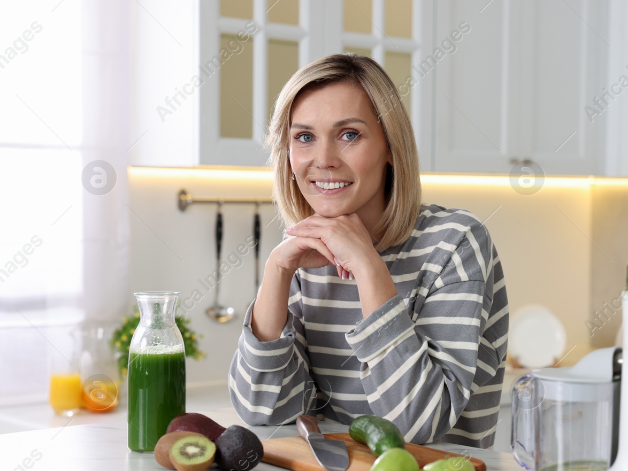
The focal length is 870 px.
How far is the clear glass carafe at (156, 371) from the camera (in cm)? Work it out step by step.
Opposite edges: (153, 292), (152, 451)
Actual span ≈ 21.4 cm
Span in pixels = sqrt((153 - 152)^2 + (451 - 292)^2) = 159 px
Depth = focal length * actual span / span in pixels = 870 * 21.4 / 159 = 117.1 cm
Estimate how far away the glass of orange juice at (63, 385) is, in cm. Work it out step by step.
Opposite edges: (67, 349), (67, 416)
Actual span ≈ 17.0 cm
Span in pixels = 416 - 349 = 67 px
Depth = focal length * actual span / span in pixels = 870 * 17.0 / 67 = 220.7 cm
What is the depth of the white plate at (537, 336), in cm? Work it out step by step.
Opposite edges: (536, 304), (536, 368)
Actual span ≈ 23.9 cm
Span in pixels = 368 - 304 = 64 px
Depth = focal length * actual span / span in pixels = 870 * 23.9 / 64 = 324.9 cm
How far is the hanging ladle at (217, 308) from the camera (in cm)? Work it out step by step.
Opposite edges: (220, 205), (209, 316)
Actual span ≈ 34.5 cm
Span in pixels = sqrt((220 - 209)^2 + (316 - 205)^2) = 112 px
Depth = focal length * actual span / span in pixels = 870 * 34.5 / 112 = 268.0 cm
